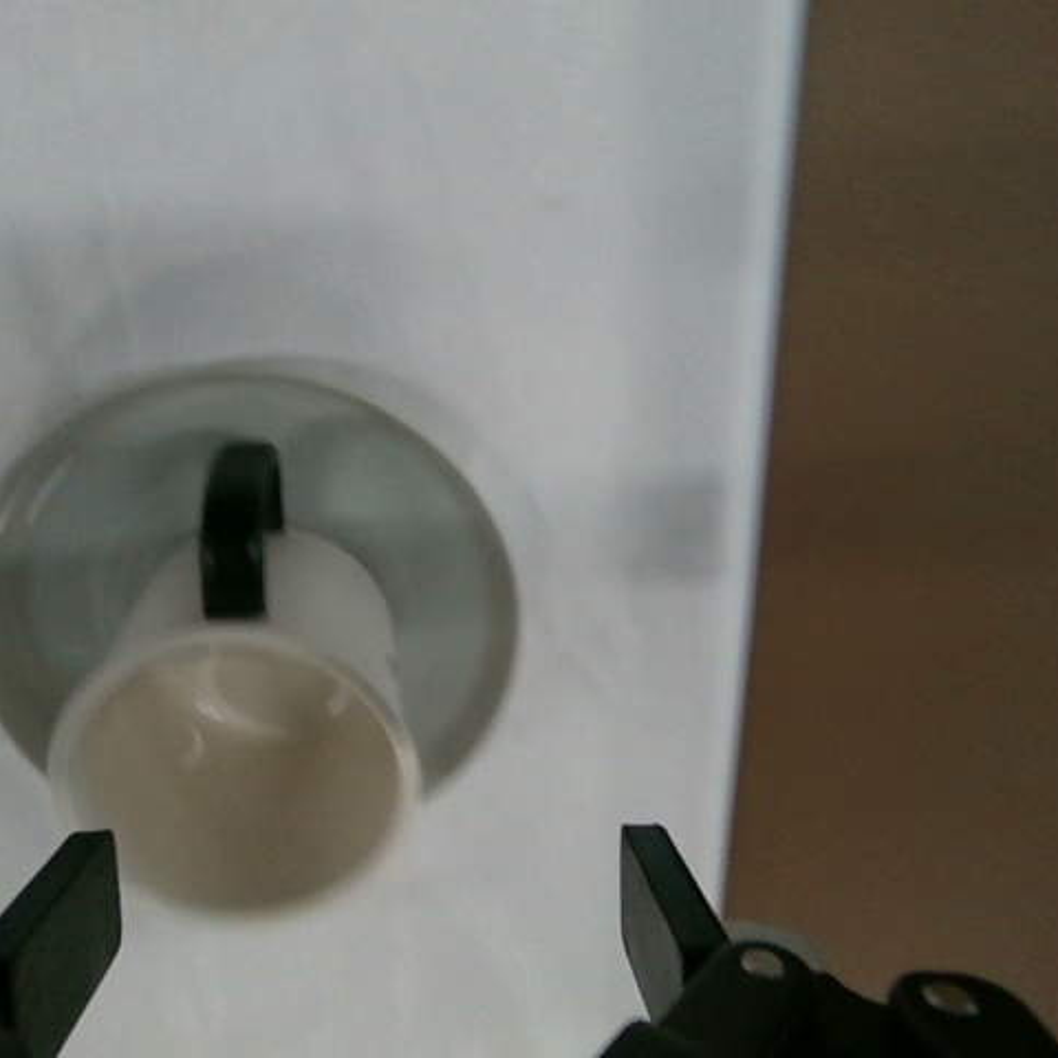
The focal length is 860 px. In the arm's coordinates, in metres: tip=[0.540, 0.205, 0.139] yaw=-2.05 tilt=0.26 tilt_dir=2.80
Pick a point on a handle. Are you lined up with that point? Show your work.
Handle: at (241, 525)
Where the gripper would land: (374, 572)
Offset right in the picture ≈ -0.031 m
Offset up in the picture ≈ 0.040 m
Picture right, in the arm's axes = (cos(yaw), sin(yaw)) = (cos(-2.05), sin(-2.05)) = (-0.461, -0.887)
Picture up, in the arm's axes = (-sin(yaw), cos(yaw)) = (0.887, -0.461)
Move = offset right × picture right + offset up × picture up = -0.031 × (-0.461, -0.887) + 0.040 × (0.887, -0.461) = (0.050, 0.009) m
Target = tip + move = (0.540, 0.205) + (0.050, 0.009) = (0.590, 0.214) m
Length of the move = √(0.050² + 0.009²) = 0.051 m
Lined up (within 0.02 m)? 0.051 ≥ 0.02, so no
